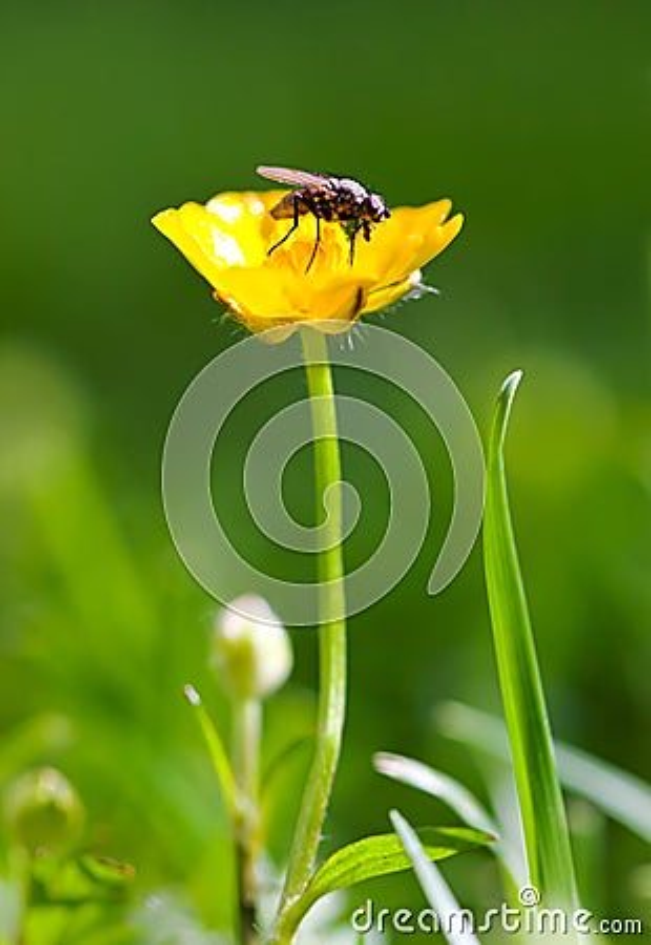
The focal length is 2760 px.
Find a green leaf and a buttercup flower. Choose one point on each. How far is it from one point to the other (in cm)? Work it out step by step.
Green leaf: pixel (521, 683), depth: about 17.5 cm
Buttercup flower: pixel (286, 274), depth: about 17.4 cm
Offset in the image plane: about 3.0 cm
Depth offset = 17.5 - 17.4 = 0.1 cm
Straight-line distance = sqrt(offset in the image plane^2 + depth offset^2) = sqrt(3.0^2 + 0.1^2) = 3.0 cm
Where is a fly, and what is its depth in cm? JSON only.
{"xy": [326, 204], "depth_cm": 18.5}
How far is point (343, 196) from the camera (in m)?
0.186
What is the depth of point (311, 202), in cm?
18.4
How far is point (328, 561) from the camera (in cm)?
17.9
